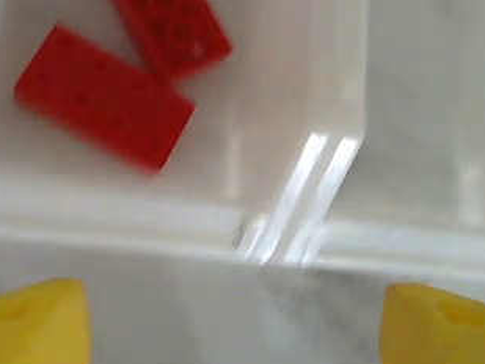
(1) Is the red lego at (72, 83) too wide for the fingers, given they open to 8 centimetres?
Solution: No
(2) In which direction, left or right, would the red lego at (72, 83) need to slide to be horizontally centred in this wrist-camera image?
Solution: right
